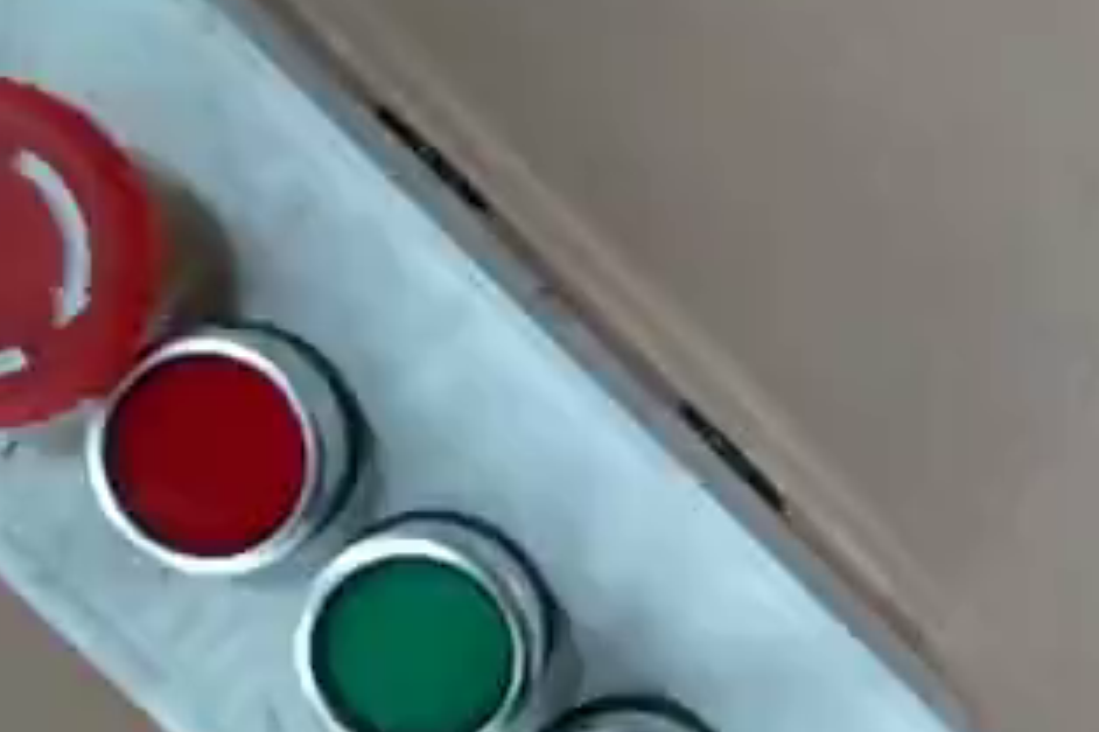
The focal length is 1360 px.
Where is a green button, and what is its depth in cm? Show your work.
Pixel: (414, 653)
Edge pixels: (313, 654), (516, 654)
Apparent span = 516 − 313 = 203 px
True span ≈ 2.4 cm
Depth = focal length × true span ÷ apparent span = 1360 × 2.4 ÷ 203 = 16.1 cm
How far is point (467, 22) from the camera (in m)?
0.224
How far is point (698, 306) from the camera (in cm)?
22.9
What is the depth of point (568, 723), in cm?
16.3
